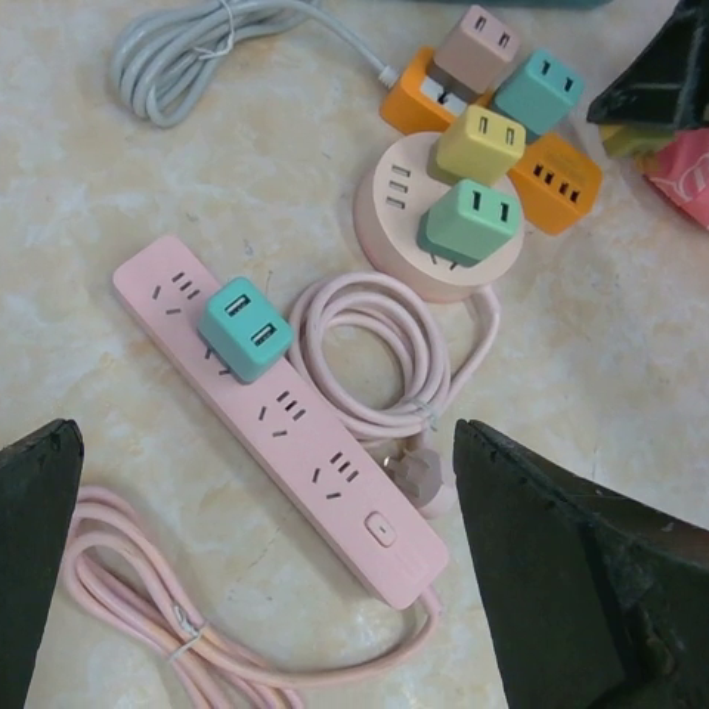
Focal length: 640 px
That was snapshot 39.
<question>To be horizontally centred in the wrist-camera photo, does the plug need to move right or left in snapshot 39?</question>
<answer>Right</answer>
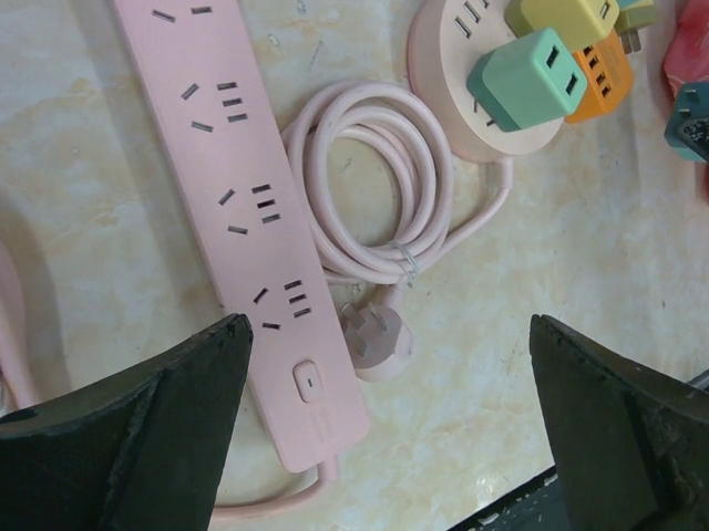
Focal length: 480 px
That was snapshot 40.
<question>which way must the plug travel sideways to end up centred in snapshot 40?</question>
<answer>Left</answer>
